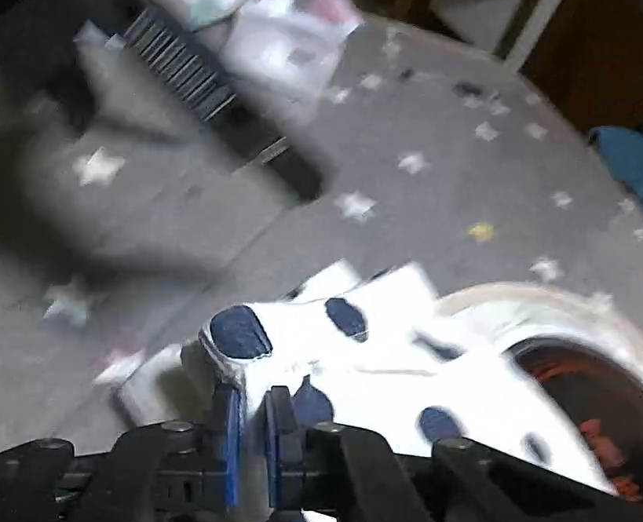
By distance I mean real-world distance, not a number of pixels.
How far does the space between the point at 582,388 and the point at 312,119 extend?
0.867ft

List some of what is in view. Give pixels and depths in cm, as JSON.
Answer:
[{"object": "grey starred bedspread", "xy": [445, 179], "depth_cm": 43.9}, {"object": "white spotted garment", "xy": [351, 352], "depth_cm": 17.9}]

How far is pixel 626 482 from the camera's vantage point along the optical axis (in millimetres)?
298

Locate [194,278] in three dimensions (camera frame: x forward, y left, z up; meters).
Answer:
(0.265, 0.059, -0.008)

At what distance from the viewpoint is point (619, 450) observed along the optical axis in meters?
0.316

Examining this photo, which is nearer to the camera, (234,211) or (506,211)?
(234,211)

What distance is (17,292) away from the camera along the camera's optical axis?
21.8 cm

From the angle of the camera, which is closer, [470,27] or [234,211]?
[234,211]

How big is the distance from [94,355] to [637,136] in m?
1.615

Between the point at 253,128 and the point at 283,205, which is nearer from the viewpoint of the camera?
the point at 253,128

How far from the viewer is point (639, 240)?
21.76 inches

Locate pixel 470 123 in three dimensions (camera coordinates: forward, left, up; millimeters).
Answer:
(548, -148, 133)

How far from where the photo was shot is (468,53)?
2.415 ft

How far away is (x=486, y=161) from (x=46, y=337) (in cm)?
40.5

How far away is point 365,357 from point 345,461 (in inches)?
3.69

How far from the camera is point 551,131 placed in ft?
2.167

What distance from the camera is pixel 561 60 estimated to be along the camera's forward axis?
2.520 m

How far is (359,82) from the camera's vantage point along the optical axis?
50.4 cm
